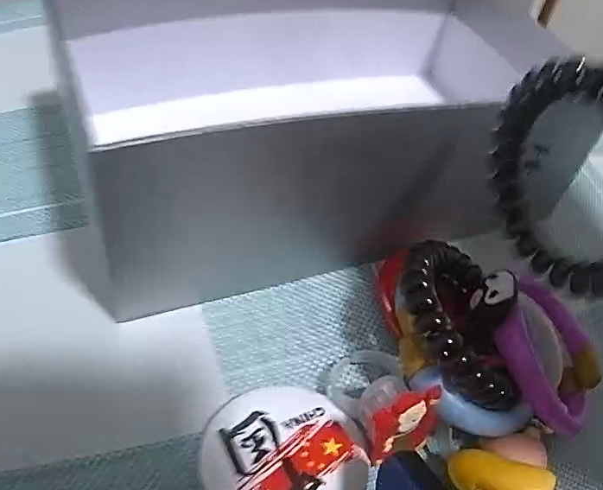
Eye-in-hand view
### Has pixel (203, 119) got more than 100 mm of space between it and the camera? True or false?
True.

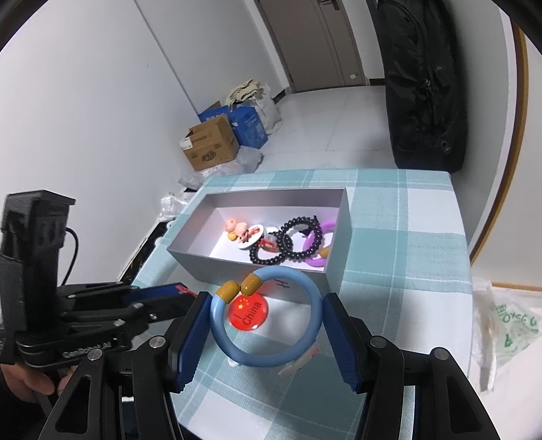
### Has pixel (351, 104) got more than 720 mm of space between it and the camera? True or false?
True.

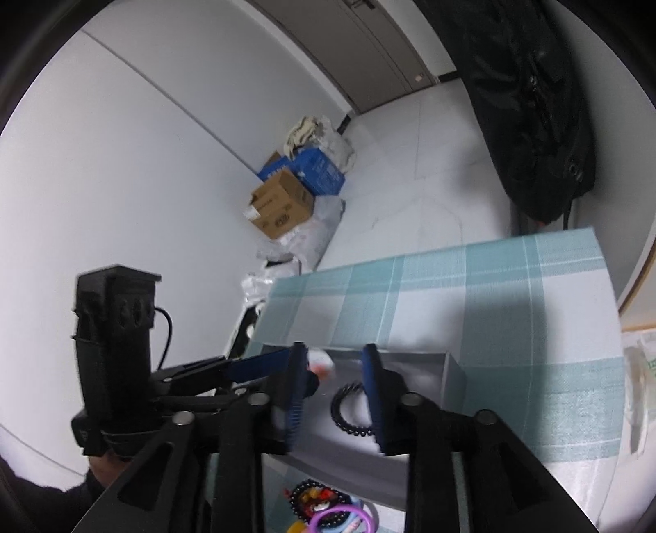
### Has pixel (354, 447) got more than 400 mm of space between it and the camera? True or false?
False.

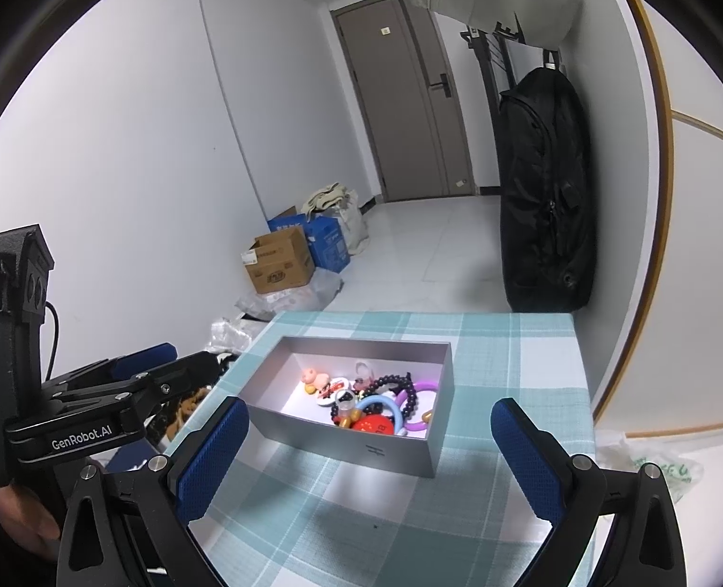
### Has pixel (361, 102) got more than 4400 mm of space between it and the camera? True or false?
False.

